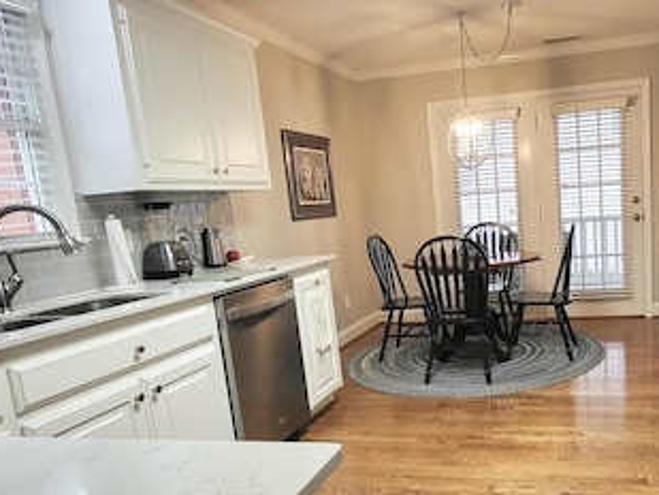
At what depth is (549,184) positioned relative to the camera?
4831 mm

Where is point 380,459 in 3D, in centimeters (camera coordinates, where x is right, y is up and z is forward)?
(25, -99, 261)

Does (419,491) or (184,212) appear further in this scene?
(184,212)

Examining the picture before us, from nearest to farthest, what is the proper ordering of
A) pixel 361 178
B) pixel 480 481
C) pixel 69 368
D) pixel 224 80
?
1. pixel 69 368
2. pixel 480 481
3. pixel 224 80
4. pixel 361 178

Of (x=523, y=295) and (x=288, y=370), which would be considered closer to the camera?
(x=288, y=370)

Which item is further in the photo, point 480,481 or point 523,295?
point 523,295

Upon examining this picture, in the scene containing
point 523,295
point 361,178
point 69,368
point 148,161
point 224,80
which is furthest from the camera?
point 361,178

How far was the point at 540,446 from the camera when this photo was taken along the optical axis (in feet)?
8.06

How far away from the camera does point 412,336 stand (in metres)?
4.72

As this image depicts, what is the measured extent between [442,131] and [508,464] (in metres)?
3.48

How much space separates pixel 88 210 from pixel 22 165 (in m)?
0.29

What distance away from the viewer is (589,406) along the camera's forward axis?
2.81 m

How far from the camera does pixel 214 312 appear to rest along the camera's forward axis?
254 cm

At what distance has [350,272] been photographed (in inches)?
203

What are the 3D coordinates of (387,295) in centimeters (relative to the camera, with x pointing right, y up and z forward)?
(43, -34, 397)

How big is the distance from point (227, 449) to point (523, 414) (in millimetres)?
2437

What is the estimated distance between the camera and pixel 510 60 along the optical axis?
490cm

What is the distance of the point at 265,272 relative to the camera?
9.61 ft

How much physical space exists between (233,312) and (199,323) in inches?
7.4

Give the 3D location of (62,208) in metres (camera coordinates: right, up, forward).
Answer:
(-1.06, 0.15, 2.71)

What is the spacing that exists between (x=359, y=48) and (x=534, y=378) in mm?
2911

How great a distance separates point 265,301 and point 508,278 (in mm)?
1737

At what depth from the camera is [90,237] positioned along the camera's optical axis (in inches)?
110
